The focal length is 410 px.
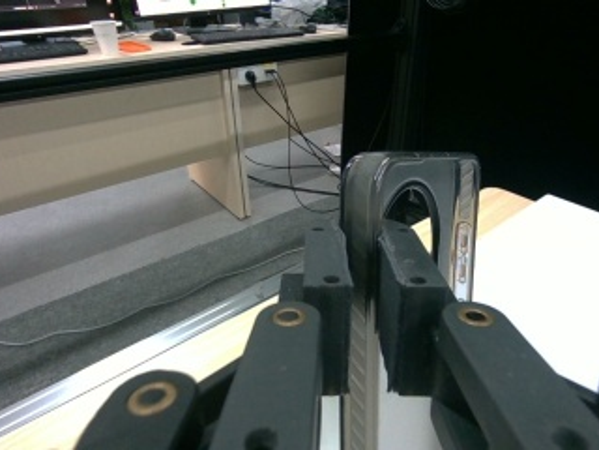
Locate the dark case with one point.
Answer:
(414,201)

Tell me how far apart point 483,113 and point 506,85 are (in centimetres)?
11.5

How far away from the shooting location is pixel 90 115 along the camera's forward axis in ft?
4.518

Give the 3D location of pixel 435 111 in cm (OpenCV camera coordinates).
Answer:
(48.6, -40.5, 142.5)

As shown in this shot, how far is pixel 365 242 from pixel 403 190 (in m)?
0.024

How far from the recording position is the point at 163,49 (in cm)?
140.1

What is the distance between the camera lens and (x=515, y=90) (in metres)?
1.165

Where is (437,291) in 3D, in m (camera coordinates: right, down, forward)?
(0.027, 0.013, 0.077)

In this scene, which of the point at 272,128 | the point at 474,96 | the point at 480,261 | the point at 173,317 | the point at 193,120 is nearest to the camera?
the point at 480,261

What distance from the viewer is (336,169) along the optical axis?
2.202 m

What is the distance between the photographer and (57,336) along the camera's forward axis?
1.375 m

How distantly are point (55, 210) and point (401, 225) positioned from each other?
231.4 centimetres

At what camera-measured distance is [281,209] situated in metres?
1.980

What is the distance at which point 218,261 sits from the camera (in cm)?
166.1

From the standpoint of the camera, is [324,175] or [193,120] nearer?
[193,120]

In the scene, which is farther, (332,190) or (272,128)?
(332,190)

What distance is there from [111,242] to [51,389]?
29.81 inches

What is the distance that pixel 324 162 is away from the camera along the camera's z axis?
2.334m
